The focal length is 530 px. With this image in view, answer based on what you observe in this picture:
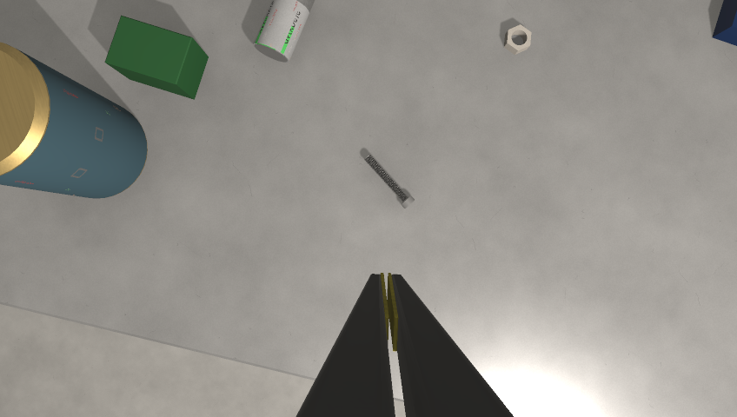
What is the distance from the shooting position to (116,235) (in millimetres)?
360

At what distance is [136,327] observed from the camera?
357mm

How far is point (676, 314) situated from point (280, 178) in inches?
11.28

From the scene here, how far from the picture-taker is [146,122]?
14.36 inches

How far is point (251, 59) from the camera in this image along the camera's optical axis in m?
0.37

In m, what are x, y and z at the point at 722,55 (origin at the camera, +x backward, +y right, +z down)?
(-0.374, 0.249, -0.108)

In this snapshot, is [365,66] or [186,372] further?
[186,372]

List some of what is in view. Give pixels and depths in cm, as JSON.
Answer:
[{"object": "bolt", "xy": [389, 182], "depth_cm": 35.9}, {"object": "battery", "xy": [282, 28], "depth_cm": 34.4}, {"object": "block", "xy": [157, 57], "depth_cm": 33.0}, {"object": "can", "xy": [63, 133], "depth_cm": 26.0}, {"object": "nut", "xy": [522, 34], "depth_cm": 36.8}]

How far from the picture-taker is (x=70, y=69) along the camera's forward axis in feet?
1.20

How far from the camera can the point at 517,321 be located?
36.1 cm

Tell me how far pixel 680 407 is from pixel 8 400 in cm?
116.6

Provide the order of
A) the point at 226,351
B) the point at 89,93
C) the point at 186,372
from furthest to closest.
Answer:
the point at 186,372 → the point at 226,351 → the point at 89,93

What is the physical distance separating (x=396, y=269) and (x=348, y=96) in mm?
124

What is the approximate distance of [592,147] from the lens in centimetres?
36.8

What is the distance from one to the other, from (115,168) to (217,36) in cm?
11.7

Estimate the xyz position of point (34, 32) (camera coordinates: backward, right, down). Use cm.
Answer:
(-36.7, -23.1, -12.2)

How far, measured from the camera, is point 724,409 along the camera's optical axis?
1.179 ft

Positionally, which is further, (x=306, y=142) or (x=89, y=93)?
(x=306, y=142)
